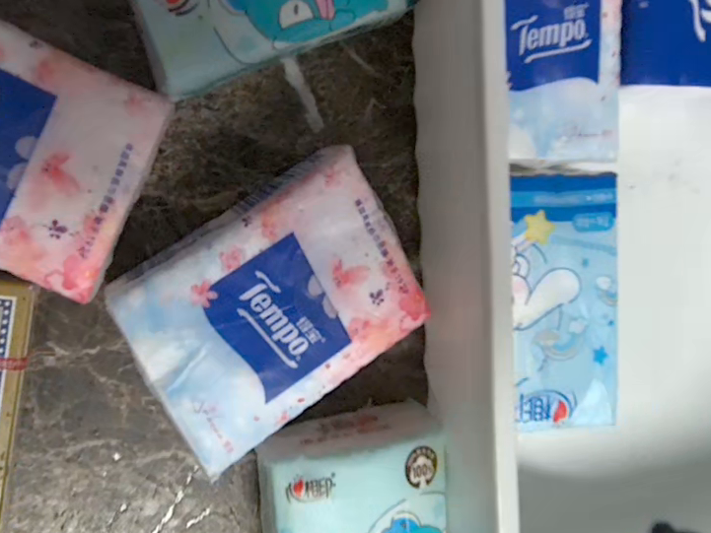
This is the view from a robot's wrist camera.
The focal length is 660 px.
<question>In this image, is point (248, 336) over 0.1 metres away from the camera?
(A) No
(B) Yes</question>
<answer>(B)</answer>
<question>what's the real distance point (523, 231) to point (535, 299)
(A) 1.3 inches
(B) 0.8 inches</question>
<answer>(B)</answer>
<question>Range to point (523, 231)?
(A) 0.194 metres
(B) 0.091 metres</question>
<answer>(A)</answer>
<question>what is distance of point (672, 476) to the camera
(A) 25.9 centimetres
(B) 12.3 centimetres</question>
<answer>(A)</answer>
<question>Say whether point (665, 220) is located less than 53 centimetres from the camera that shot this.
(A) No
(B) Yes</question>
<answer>(B)</answer>
